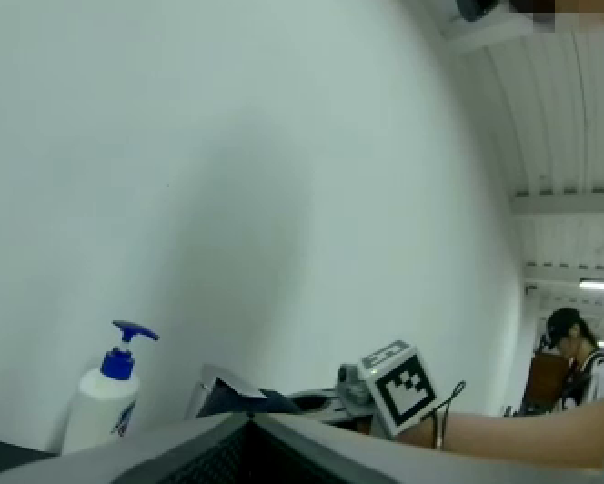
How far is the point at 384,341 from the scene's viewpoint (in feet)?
2.11

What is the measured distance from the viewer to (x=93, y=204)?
0.889 ft

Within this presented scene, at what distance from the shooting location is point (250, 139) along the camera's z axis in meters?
0.43

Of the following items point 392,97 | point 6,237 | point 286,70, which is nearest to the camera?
point 6,237

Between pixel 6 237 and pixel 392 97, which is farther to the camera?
pixel 392 97

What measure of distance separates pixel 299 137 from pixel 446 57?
1.15 m

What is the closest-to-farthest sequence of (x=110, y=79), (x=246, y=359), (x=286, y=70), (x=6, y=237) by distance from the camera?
(x=6, y=237), (x=110, y=79), (x=246, y=359), (x=286, y=70)

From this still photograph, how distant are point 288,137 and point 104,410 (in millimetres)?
478

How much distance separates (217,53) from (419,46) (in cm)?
91.1

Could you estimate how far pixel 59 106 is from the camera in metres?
0.24

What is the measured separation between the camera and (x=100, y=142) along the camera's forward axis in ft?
0.92

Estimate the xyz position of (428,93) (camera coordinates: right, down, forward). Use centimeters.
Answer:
(45.3, -51.9, 91.0)

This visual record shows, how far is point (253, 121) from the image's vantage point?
1.422ft

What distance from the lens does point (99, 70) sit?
27.5cm

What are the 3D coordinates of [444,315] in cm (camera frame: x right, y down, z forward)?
(48.3, 23.4, 87.7)

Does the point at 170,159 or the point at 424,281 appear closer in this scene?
the point at 170,159

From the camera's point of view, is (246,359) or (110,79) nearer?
(110,79)

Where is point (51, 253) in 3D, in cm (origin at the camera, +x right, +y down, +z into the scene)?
(-28.4, 0.6, 23.5)

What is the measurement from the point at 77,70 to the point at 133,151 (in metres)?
0.14

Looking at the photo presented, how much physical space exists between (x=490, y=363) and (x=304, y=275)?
1.41 metres

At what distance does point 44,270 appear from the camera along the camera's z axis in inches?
8.96

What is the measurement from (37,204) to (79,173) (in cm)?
6.3

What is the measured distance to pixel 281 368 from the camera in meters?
0.44
